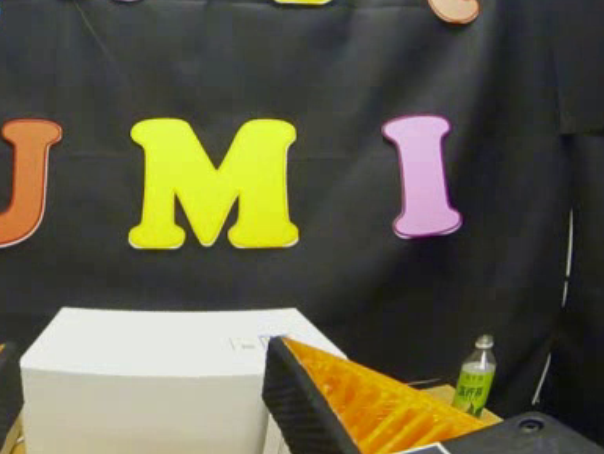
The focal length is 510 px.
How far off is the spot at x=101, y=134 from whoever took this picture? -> It's 927 millimeters away.
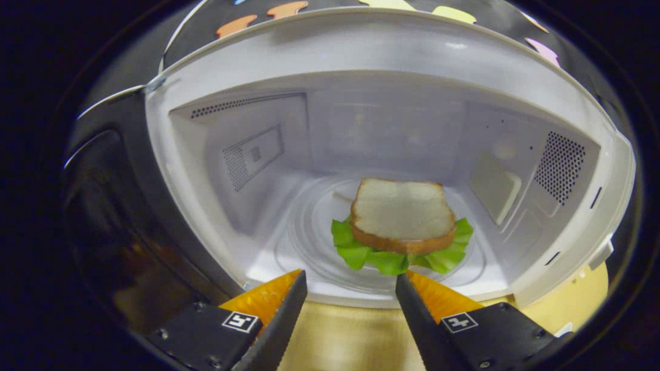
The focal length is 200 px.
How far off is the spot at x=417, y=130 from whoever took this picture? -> It's 282 millimeters away.
